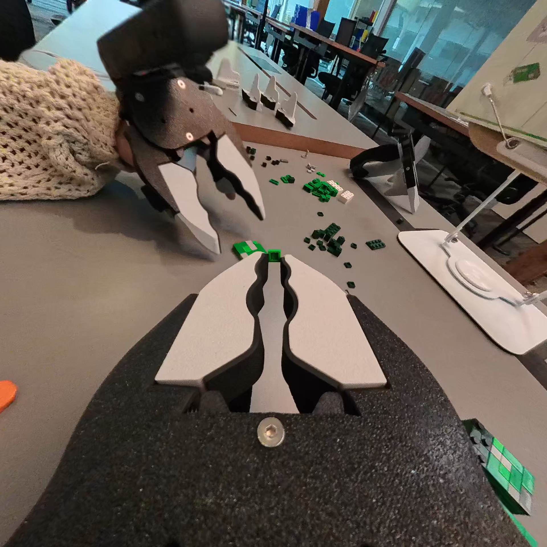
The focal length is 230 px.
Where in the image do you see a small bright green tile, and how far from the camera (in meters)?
(274, 255), 0.143 meters

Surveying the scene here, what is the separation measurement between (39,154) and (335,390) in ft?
1.037

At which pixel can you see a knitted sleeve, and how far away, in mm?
[53, 130], 197 mm

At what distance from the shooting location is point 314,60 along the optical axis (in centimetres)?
330.8

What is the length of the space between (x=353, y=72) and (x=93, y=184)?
143.32 inches

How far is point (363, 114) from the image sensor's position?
465.8 centimetres

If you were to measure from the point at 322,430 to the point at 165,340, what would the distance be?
0.174 ft

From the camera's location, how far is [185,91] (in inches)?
7.87

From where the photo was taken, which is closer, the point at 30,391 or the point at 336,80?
the point at 30,391

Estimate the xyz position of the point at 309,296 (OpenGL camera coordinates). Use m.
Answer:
(0.015, -0.009, -0.094)

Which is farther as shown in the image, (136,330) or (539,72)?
(539,72)

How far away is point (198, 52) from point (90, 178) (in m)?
0.179

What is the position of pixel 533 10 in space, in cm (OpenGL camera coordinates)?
(31.2, 31.6, -27.6)

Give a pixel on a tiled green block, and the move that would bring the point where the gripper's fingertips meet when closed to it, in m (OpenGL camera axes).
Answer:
(503, 470), offset (0.172, -0.158, -0.029)

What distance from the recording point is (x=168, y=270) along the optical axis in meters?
0.222

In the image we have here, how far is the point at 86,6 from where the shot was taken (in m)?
0.738

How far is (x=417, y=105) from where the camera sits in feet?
5.190

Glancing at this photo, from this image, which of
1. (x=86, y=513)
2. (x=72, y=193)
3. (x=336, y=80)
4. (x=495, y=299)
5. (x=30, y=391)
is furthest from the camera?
(x=336, y=80)

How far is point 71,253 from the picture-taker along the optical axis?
0.204 meters

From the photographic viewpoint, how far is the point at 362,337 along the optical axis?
0.076 m
